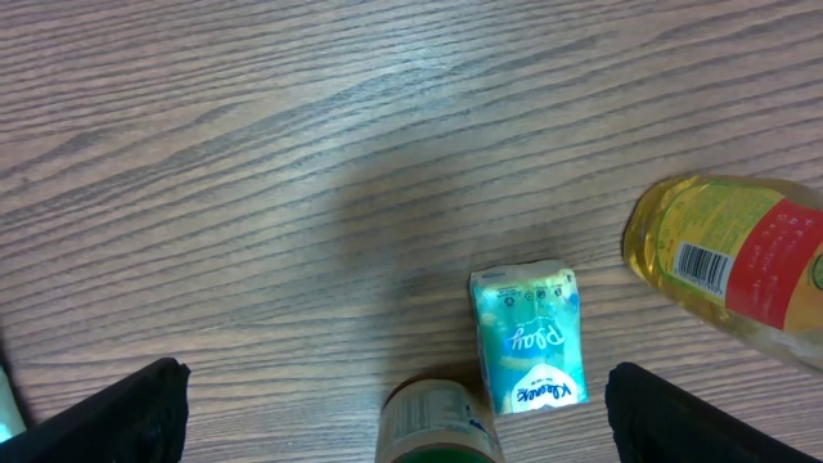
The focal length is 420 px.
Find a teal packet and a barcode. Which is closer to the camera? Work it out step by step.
Teal packet: at (524, 295), depth ≈ 20.4 cm
Barcode: at (701, 264), depth ≈ 16.9 cm
Comparison: 16.9 < 20.4
Closer to the camera: barcode
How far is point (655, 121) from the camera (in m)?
0.217
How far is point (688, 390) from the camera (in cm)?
24.5
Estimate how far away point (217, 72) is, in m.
0.213
